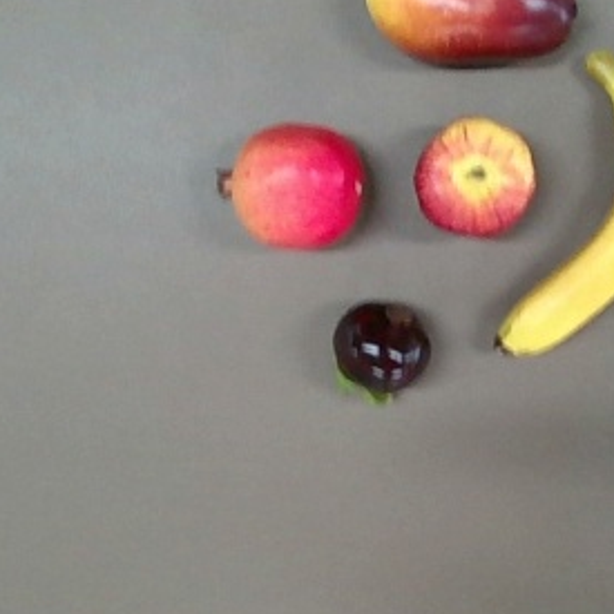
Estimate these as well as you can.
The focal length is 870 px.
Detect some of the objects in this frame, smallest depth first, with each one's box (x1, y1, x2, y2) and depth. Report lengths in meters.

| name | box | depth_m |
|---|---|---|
| red apple | [413, 116, 536, 237] | 0.492 |
| red apple | [219, 123, 366, 250] | 0.493 |

